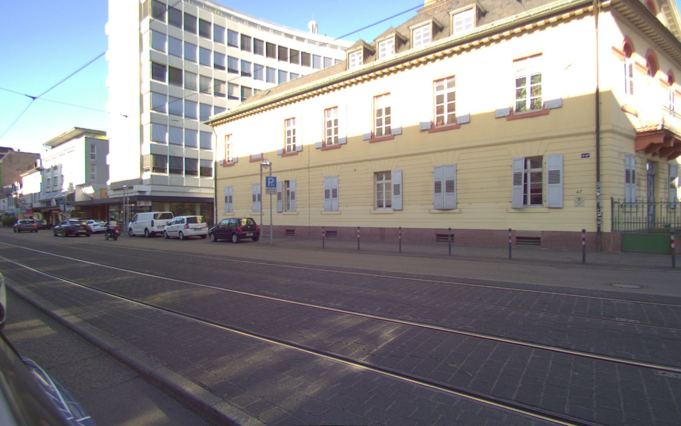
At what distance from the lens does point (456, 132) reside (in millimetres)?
16199

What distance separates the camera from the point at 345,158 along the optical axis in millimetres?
20319

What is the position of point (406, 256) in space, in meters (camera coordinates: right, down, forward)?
(2.67, 1.60, 13.18)

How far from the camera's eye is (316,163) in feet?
71.4

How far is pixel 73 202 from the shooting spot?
54352mm

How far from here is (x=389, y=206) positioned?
68.3 ft

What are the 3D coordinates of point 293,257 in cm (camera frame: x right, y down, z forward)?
(-160, 169, 1352)

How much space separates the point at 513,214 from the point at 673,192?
855cm

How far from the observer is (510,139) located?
14.7 meters

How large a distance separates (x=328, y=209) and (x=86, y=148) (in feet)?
151

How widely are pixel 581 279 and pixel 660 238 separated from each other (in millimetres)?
6867

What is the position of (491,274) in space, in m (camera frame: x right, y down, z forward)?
(3.90, 1.51, 8.83)

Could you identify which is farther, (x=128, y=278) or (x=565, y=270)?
(x=565, y=270)

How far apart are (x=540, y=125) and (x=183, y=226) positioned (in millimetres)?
21157

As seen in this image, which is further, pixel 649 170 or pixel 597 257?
pixel 649 170

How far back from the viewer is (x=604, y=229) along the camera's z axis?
12810 millimetres

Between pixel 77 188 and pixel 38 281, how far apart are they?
5512 centimetres

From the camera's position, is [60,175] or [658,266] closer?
[658,266]

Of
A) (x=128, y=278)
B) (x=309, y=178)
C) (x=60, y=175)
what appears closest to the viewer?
(x=128, y=278)

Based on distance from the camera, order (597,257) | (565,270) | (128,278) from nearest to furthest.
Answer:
(128,278) → (565,270) → (597,257)

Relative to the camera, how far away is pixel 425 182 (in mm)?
17210

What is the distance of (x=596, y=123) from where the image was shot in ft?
42.5

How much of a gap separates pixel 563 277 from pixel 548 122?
8077mm
